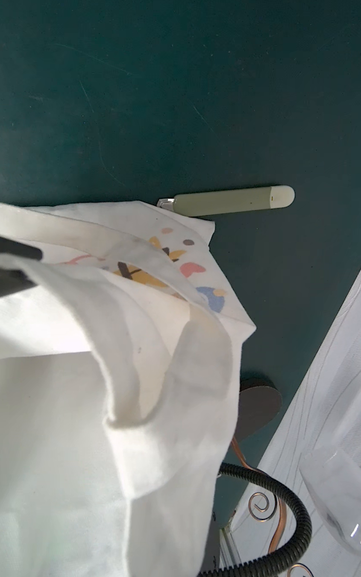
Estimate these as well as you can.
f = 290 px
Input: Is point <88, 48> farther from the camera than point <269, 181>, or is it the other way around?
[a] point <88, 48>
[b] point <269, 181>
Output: [b]
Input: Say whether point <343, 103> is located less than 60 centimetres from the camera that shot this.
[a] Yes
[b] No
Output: [a]
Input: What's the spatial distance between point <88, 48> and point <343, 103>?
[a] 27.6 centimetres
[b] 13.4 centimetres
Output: [a]
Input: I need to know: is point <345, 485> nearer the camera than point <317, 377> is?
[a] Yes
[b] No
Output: [a]
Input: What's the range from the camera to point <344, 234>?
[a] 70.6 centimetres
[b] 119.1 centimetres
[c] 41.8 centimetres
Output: [c]
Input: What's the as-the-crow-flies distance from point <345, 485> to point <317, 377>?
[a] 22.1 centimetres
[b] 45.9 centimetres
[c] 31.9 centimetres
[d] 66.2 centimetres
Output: [a]
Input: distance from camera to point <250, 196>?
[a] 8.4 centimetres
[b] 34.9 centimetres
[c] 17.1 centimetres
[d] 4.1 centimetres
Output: [b]
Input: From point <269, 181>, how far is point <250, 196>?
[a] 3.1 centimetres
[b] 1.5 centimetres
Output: [a]
